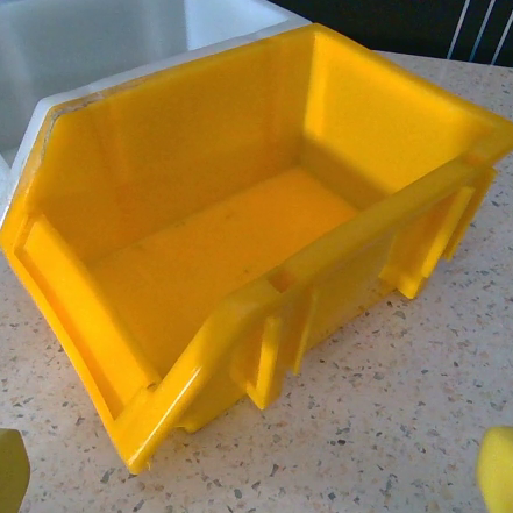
With respect to the white bin at column 69, row 69, the fingertips show up on the right side of the frame.
In this picture, the yellow bin at column 230, row 272 is positioned, with respect to the white bin at column 69, row 69, to the right.
